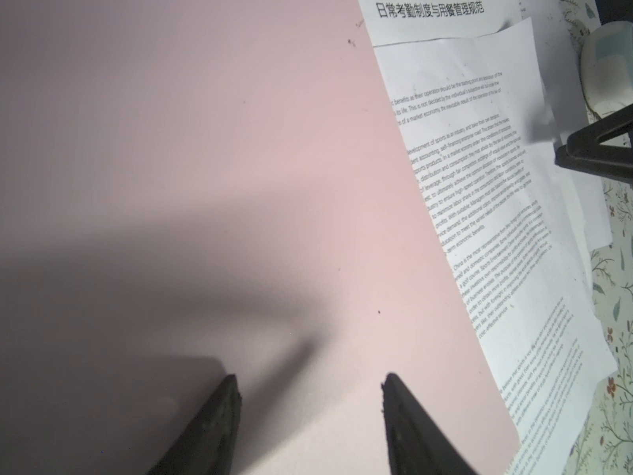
- the spot at [192, 325] observed depth (centimetres): 8.9
- nearest pick (the spot at [164, 227], the spot at [394, 214]): spot at [164, 227]
- estimated depth of the spot at [575, 81] (centimetres): 29.7
- the spot at [456, 372] depth from viewpoint (centimetres): 15.3
- estimated 3D distance, the spot at [575, 81] to the spot at [164, 227] (centimetres): 42.2
- the spot at [556, 283] z-depth (centimetres): 22.8
- the spot at [186, 415] z distance from camera (centimetres): 8.6
